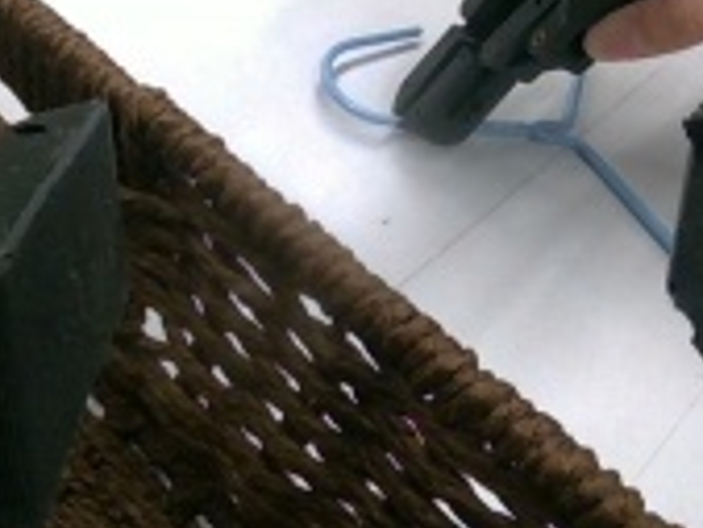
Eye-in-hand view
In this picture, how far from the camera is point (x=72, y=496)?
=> The z-distance from the camera to point (x=72, y=496) is 23.2 centimeters.
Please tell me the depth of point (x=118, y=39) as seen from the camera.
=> Point (x=118, y=39) has a depth from the camera of 34.5 centimeters.
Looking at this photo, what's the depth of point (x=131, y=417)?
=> Point (x=131, y=417) has a depth from the camera of 24.4 centimeters.
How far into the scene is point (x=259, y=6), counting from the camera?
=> Point (x=259, y=6) is at a depth of 37.1 centimeters.
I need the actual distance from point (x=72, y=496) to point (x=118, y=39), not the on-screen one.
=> distance from point (x=72, y=496) to point (x=118, y=39) is roughly 18.6 centimeters
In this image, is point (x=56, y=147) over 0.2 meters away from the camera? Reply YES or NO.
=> NO
